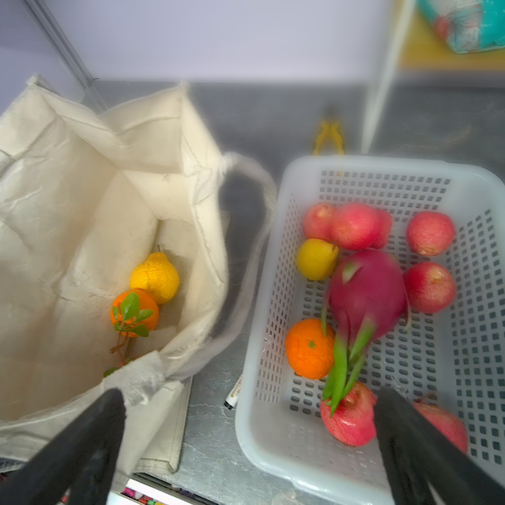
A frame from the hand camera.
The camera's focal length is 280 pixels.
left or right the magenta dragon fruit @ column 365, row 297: Right.
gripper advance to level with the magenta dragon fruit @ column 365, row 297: 0.192 m.
